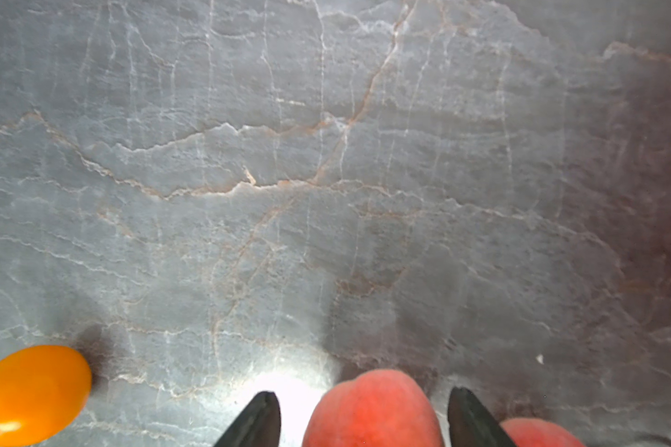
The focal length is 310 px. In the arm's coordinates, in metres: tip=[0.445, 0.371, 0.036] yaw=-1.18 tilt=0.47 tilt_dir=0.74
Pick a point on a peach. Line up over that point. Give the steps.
Peach: pixel (372, 436)
Going straight down, the gripper lands at: (358, 406)
Offset right in the image ~ 0.006 m
Offset up in the image ~ -0.001 m
Image right, in the arm's axes = (cos(yaw), sin(yaw)) = (cos(-1.18), sin(-1.18)) = (0.381, -0.925)
Image up, in the arm's axes = (-sin(yaw), cos(yaw)) = (0.925, 0.381)
Move = offset right * image right + offset up * image up = 0.006 * (0.381, -0.925) + (-0.001) * (0.925, 0.381) = (0.001, -0.006) m
Goal = tip + move = (0.445, 0.371) + (0.001, -0.006) = (0.446, 0.365) m
Length of the move = sqrt(0.001**2 + (-0.006)**2) = 0.006 m
Lined up before moving (within 0.02 m)? 0.006 < 0.02, so yes
